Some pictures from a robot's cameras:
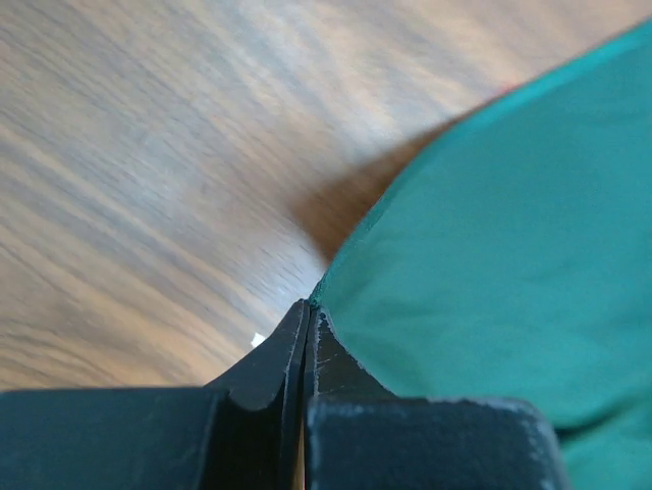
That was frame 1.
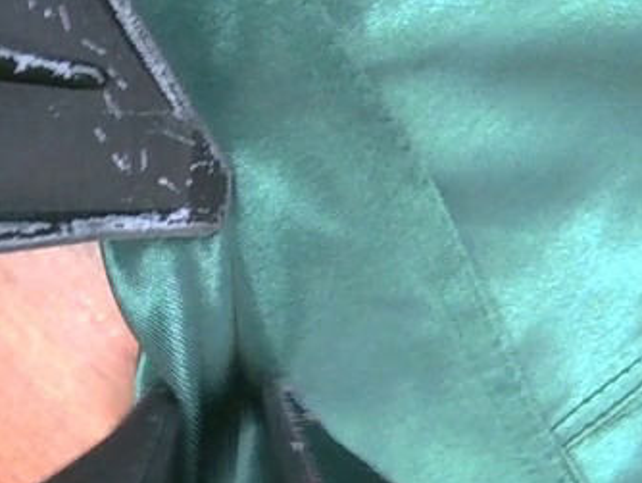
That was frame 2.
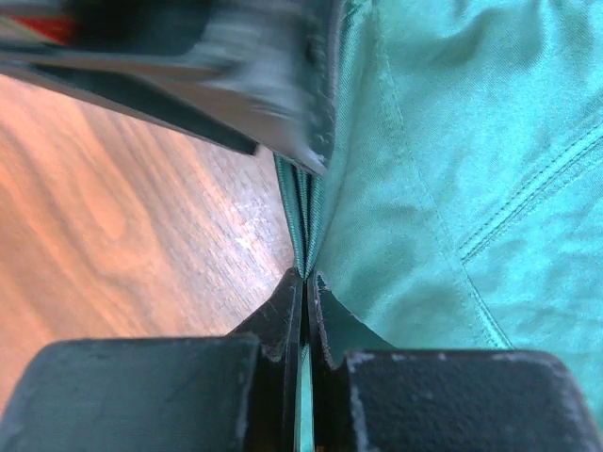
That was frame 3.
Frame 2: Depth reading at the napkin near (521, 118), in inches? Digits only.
5.7

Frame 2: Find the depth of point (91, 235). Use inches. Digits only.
4.3

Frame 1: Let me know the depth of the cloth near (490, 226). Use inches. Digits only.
8.6

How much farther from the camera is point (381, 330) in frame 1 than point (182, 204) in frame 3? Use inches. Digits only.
1.8

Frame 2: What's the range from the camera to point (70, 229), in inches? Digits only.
4.1

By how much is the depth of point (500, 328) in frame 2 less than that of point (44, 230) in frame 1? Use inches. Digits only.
1.7

